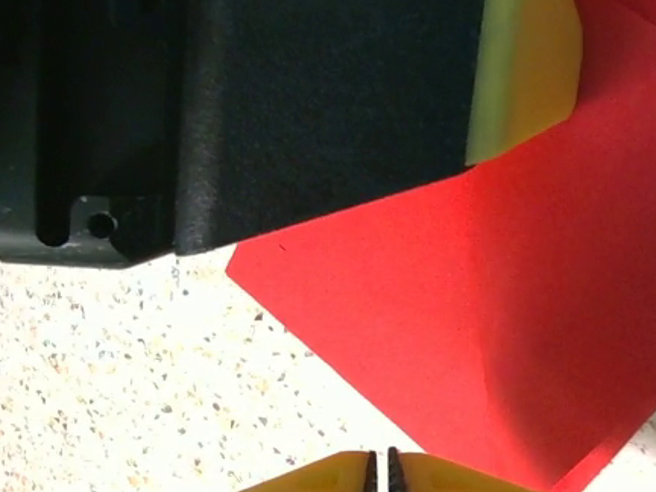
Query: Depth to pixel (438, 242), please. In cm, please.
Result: 12.4 cm.
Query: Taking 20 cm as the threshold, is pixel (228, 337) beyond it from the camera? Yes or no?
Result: No.
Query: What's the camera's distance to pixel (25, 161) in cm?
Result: 6.9 cm.
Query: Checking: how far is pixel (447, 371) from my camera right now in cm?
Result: 12.6 cm.
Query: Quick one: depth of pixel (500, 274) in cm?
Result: 11.7 cm.
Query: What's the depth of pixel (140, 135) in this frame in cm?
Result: 7.3 cm.
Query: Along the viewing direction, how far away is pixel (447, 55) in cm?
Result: 7.0 cm.
